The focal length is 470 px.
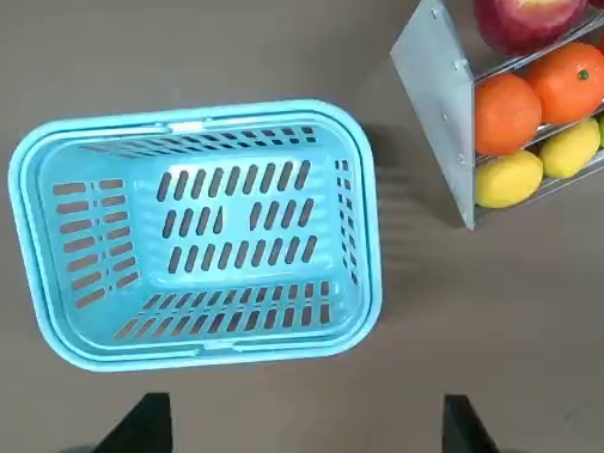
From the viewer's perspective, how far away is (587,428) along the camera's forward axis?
611mm

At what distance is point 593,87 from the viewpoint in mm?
411

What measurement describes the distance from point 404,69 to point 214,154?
248mm

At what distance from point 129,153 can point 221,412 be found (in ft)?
1.196

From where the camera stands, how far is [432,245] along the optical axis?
23.20 inches

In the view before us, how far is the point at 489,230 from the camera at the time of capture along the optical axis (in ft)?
1.910

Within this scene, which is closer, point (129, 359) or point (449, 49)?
point (449, 49)

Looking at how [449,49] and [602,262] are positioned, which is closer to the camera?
[449,49]

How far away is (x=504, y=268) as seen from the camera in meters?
0.588

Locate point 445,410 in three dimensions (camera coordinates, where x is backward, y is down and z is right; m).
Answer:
(-0.135, 0.056, 0.044)

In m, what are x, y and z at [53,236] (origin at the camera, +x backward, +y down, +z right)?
(-0.452, 0.010, -0.234)

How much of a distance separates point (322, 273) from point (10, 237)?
404 mm

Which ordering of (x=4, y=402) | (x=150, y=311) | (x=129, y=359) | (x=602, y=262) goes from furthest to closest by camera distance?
(x=4, y=402) → (x=602, y=262) → (x=150, y=311) → (x=129, y=359)

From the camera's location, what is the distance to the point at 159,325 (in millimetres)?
500

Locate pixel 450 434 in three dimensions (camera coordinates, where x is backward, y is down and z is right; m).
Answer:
(-0.126, 0.059, 0.042)

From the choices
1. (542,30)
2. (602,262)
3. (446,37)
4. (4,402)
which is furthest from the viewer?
(4,402)

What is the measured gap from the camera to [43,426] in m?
0.655

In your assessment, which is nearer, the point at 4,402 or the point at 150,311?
the point at 150,311

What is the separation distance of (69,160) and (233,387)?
354mm

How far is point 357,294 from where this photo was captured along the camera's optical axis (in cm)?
45.3

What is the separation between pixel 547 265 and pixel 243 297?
1.290 feet

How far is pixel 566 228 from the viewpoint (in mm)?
576

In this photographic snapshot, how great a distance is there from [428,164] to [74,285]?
1.381 feet
